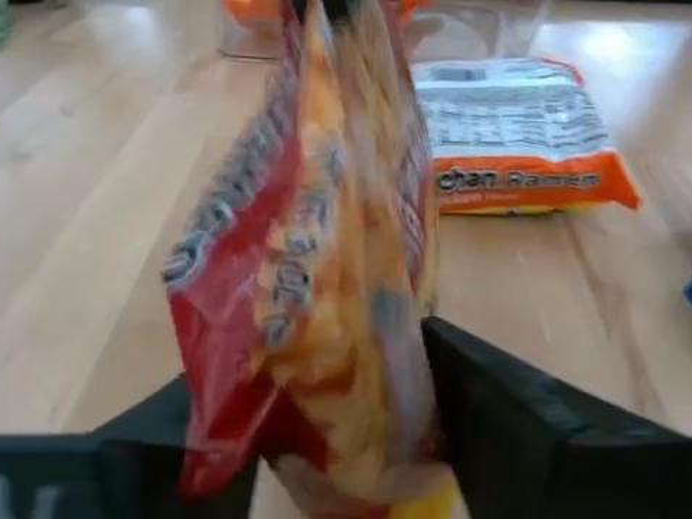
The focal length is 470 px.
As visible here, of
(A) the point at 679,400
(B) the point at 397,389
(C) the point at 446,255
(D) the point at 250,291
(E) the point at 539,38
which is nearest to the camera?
(D) the point at 250,291

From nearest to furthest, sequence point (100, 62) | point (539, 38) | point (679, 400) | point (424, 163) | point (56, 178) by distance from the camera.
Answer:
1. point (424, 163)
2. point (679, 400)
3. point (56, 178)
4. point (100, 62)
5. point (539, 38)

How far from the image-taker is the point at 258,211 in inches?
2.57

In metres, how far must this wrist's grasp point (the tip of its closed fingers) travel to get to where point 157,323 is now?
0.097

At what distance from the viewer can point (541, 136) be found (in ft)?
0.737

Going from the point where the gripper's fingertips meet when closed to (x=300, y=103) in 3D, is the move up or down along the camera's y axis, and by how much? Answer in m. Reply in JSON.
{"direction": "up", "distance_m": 0.044}

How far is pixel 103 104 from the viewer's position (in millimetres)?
292

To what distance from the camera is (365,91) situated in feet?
0.280

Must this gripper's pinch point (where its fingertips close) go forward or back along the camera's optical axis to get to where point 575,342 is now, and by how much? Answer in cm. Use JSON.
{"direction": "forward", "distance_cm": 7.4}

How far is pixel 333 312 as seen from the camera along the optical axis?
6.2 cm

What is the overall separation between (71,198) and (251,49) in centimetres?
18.7

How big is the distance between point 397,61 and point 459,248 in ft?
0.419

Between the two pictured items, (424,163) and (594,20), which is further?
(594,20)

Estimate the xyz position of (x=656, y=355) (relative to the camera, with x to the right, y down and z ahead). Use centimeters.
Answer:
(11.5, 3.6, 18.2)

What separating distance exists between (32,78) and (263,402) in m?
0.362

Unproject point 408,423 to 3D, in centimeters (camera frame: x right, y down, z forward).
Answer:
(1.1, 2.9, 8.4)

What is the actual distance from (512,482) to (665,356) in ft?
0.476

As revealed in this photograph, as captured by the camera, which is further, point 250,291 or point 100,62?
point 100,62

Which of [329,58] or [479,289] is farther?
[479,289]

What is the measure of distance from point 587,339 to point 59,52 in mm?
405

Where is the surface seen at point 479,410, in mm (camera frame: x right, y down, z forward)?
(22, 25, 80)

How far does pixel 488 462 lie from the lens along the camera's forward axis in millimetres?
78

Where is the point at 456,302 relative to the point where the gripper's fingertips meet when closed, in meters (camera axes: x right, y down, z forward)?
(0.044, -0.003, 0.084)

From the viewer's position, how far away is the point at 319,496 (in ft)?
0.265

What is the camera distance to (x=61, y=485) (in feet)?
0.111

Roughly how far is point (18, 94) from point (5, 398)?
24.5cm

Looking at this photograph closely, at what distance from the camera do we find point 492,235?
0.225 meters
